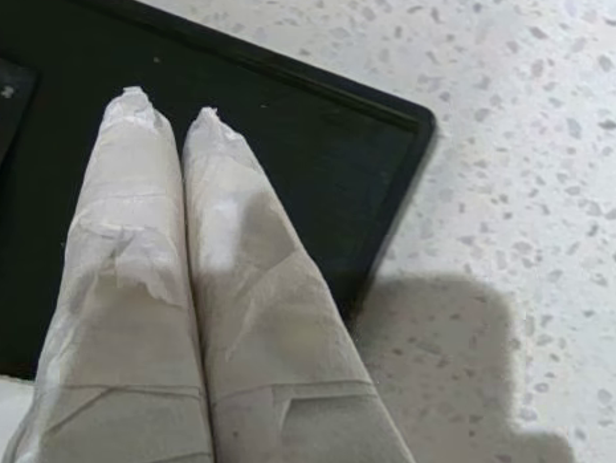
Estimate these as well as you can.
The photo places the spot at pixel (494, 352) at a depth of 23.6 cm.
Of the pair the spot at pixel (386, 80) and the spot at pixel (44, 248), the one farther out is the spot at pixel (44, 248).
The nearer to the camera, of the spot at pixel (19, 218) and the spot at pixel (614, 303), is the spot at pixel (614, 303).
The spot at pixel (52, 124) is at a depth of 29.4 cm.
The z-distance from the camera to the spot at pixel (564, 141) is 23.0 cm.
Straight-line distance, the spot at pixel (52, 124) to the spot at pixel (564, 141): 16.6 cm.
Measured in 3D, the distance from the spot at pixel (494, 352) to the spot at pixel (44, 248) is 15.3 cm.
